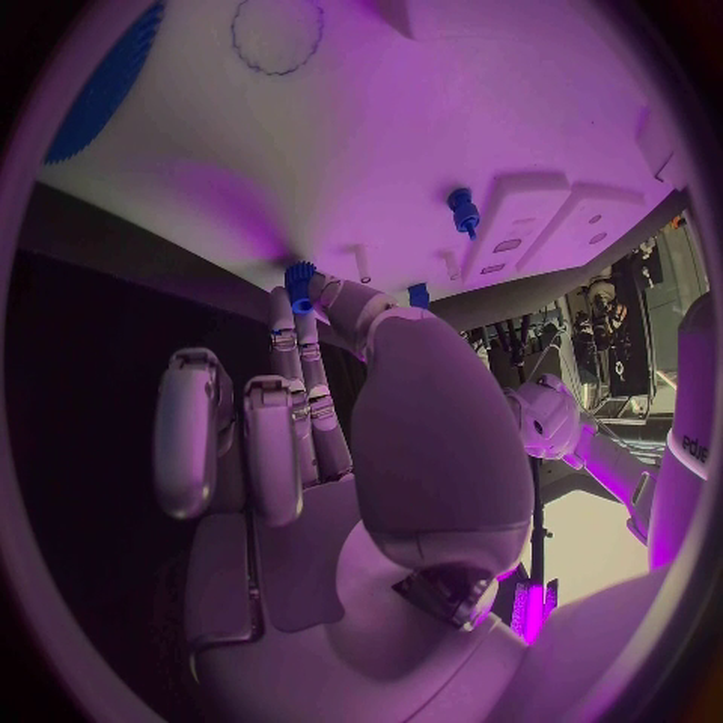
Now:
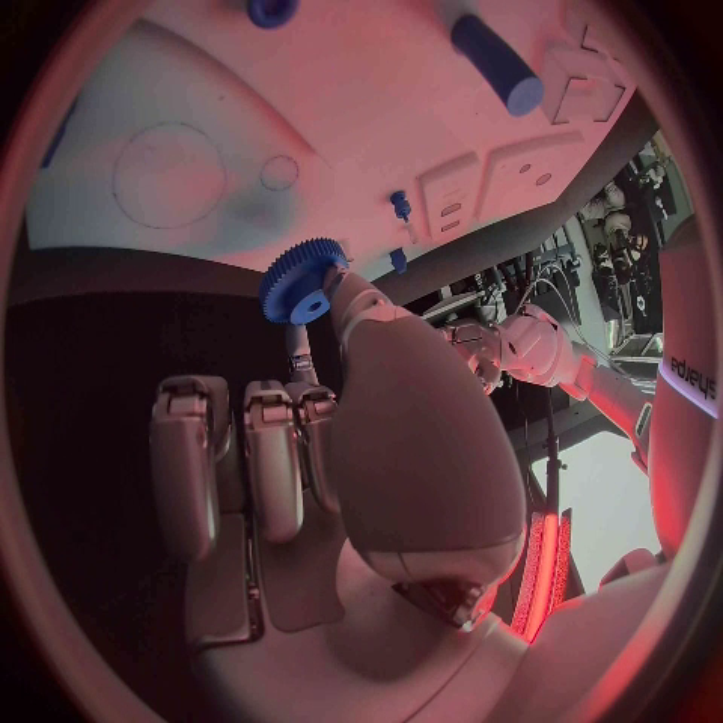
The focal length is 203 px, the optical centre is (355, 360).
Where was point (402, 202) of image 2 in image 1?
[470, 207]
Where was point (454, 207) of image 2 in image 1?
[512, 243]
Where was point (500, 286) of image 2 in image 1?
[486, 343]
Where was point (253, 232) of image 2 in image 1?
[207, 174]
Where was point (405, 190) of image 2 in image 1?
[473, 191]
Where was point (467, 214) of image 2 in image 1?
[515, 259]
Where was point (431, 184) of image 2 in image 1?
[513, 195]
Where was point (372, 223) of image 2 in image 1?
[409, 232]
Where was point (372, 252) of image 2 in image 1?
[389, 279]
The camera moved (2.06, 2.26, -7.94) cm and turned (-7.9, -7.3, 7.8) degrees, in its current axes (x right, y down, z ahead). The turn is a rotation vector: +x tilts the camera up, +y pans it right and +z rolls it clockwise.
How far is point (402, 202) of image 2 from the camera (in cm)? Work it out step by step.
In image 1: (470, 207)
Lens distortion: too large to triangulate
Depth by eye ≈ 14.6 cm
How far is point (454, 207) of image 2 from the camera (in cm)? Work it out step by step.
In image 1: (512, 243)
Lens distortion: too large to triangulate
Depth by eye ≈ 16.9 cm
